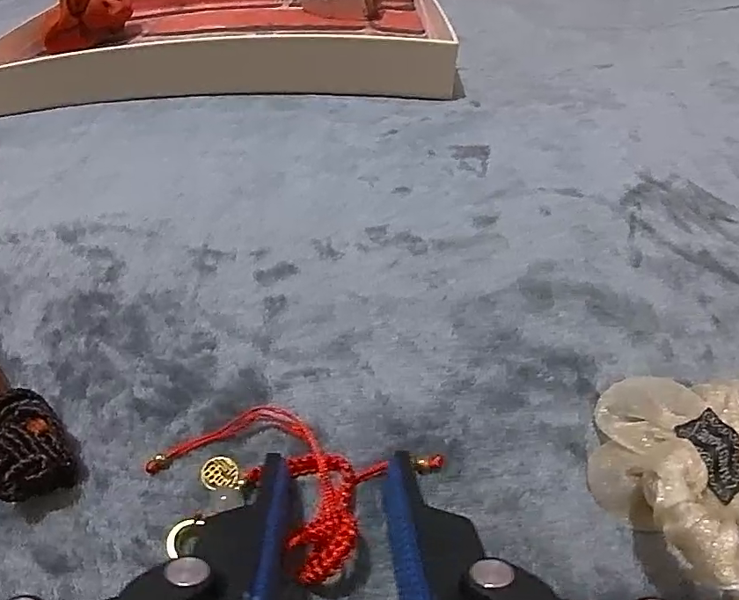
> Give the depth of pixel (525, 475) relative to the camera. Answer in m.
0.127 meters.
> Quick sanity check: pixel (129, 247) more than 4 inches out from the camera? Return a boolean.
True
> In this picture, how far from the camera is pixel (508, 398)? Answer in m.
0.142 meters.
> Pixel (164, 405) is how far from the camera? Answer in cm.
13.6 centimeters.
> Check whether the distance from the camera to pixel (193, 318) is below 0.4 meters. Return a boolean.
True
